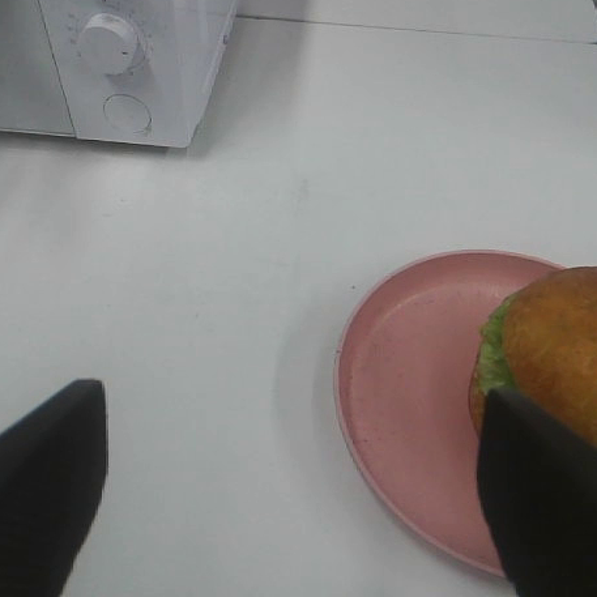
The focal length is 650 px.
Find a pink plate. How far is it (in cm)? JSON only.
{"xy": [409, 345], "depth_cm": 40.3}
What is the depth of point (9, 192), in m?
0.488
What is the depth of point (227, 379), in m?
0.391
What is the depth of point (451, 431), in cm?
36.7
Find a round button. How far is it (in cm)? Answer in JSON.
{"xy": [110, 42], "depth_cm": 42.9}
